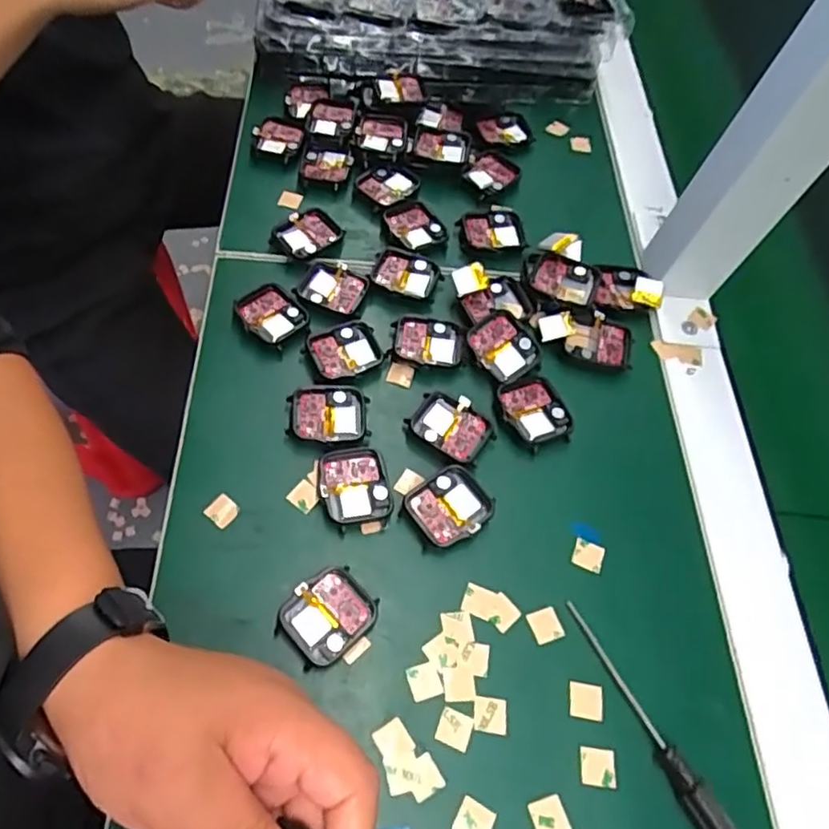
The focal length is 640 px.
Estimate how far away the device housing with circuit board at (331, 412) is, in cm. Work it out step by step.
Edge pixels: (289, 415), (366, 415)
Actual size ≈ 4.6 cm
Apparent size = 366 - 289 = 77 px
Depth = focal length · actual size / apparent size = 640 · 4.6 / 77 = 38.2 cm
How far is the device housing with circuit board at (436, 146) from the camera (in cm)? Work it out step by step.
Edge pixels: (412, 145), (470, 151)
Actual size ≈ 4.5 cm
Apparent size = √((470 - 412)² + (151 - 145)²) = 58 px
Depth = focal length · actual size / apparent size = 640 · 4.5 / 58 = 49.7 cm
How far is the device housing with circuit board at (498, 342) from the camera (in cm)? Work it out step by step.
Edge pixels: (485, 317), (524, 375)
Actual size ≈ 4.4 cm
Apparent size = √((524 - 485)² + (375 - 317)²) = 70 px
Depth = focal length · actual size / apparent size = 640 · 4.4 / 70 = 40.2 cm
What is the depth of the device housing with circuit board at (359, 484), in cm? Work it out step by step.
Edge pixels: (341, 449), (342, 532)
Actual size ≈ 4.7 cm
Apparent size = √((342 - 341)² + (532 - 449)²) = 83 px
Depth = focal length · actual size / apparent size = 640 · 4.7 / 83 = 36.2 cm
